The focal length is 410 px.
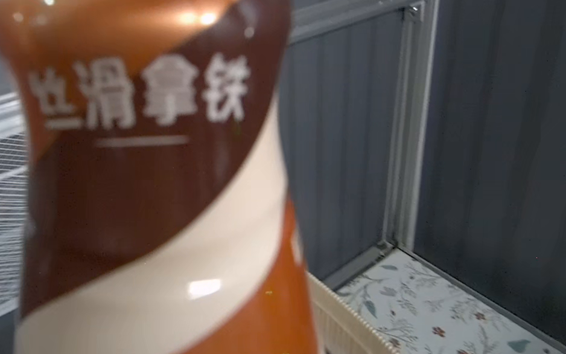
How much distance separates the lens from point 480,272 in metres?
0.842

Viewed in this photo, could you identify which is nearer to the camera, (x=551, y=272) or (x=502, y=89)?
(x=502, y=89)

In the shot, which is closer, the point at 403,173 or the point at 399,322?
the point at 399,322

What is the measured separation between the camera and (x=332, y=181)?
738 mm

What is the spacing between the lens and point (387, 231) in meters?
0.921

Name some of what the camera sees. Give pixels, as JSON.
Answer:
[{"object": "brown-sleeved bottle", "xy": [145, 194]}]

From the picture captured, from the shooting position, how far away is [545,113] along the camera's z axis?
652 millimetres

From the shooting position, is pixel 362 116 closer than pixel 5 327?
No

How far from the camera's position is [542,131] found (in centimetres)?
66.5

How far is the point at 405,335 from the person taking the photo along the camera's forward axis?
731 millimetres

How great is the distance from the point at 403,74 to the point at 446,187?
0.662 feet

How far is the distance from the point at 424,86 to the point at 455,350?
0.374m

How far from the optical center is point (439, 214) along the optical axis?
851mm

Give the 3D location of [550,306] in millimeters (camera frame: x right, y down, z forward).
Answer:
(382, 172, 775)

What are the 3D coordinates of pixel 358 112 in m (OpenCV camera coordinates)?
(0.115, -0.102, 0.714)

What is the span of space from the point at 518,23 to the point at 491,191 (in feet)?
0.820

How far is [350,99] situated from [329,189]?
0.481ft

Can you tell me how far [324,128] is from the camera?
2.210ft
